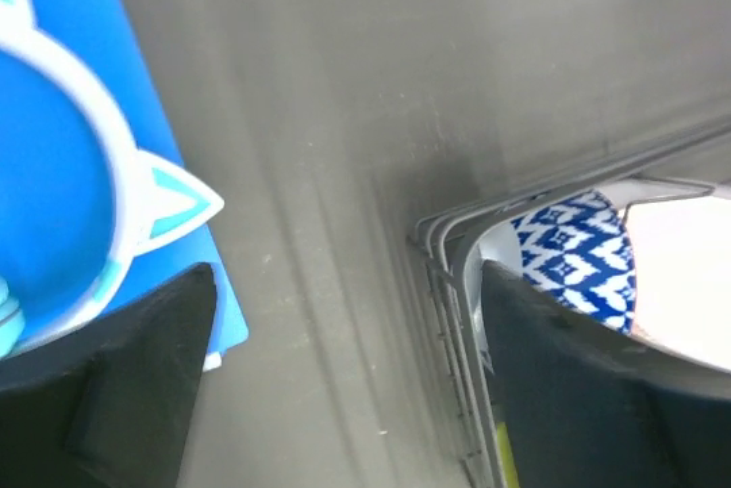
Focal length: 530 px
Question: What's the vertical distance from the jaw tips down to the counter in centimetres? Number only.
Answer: 17.2

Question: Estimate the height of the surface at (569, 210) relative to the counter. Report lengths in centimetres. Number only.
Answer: 9.9

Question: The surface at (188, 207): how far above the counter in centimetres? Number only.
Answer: 2.6

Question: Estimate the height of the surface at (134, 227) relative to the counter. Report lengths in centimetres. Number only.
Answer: 3.3

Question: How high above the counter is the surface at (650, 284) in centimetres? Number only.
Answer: 10.0

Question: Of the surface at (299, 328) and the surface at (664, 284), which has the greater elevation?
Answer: surface at (664, 284)

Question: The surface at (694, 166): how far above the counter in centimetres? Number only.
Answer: 0.0

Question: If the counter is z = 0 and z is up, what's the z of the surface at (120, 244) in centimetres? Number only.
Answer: 3.4

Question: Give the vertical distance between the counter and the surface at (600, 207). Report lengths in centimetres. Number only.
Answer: 10.4

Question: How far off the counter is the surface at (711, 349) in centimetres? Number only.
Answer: 13.5

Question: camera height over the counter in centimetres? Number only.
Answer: 31.1

